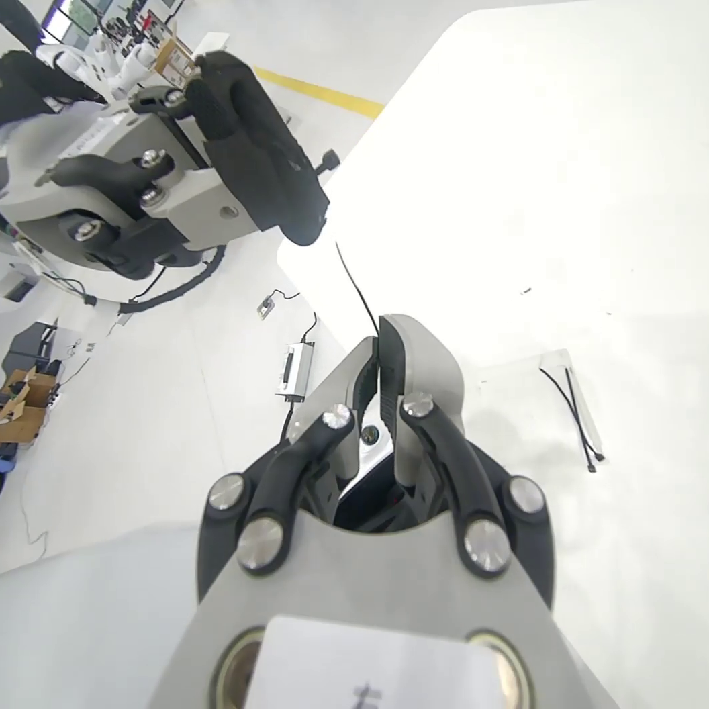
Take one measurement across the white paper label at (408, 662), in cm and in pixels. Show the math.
Real size: about 3.6 cm
Edges: (257, 662), (495, 662)
Apparent size = 495 - 257 = 238 px
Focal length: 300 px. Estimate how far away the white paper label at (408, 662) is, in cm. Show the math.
Depth = focal length * real size / apparent size = 300 * 3.6 / 238 = 4.5 cm
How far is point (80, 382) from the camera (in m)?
3.06
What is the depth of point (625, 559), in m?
0.23
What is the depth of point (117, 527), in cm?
185.8
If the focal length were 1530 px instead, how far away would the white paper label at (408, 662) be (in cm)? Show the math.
Depth = focal length * real size / apparent size = 1530 * 3.6 / 238 = 23.1 cm
